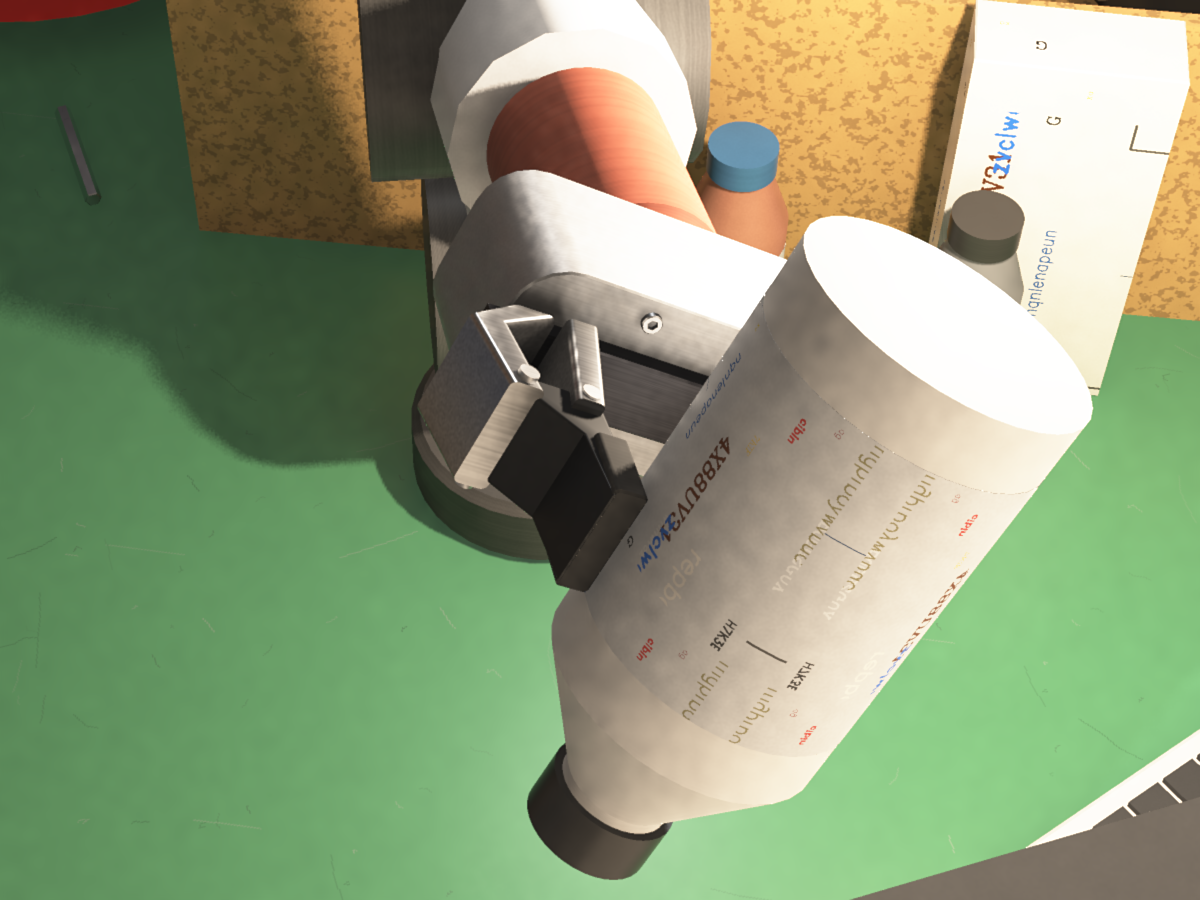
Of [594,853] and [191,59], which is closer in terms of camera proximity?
[594,853]

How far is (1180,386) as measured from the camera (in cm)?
102.1

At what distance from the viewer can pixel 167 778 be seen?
866mm

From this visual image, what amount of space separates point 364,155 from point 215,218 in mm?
89

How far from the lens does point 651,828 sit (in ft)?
1.57

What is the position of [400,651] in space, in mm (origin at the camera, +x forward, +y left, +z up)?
(910, 82, -83)

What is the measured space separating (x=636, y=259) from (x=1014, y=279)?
45.0 cm

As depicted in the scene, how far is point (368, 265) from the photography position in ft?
3.47

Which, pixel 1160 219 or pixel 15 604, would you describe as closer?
pixel 15 604

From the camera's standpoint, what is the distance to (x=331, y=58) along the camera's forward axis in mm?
982

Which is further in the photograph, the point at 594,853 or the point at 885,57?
the point at 885,57

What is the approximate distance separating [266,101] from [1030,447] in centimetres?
66.1

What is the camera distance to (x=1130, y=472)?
0.99 metres

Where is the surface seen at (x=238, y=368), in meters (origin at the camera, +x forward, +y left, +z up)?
(1.011, 0.165, 0.037)

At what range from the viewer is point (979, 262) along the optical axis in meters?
0.91

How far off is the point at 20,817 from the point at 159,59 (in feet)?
1.50

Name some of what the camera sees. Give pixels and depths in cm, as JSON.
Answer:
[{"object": "bottle", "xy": [797, 537], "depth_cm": 41.4}]

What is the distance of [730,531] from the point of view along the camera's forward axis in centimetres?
42.0
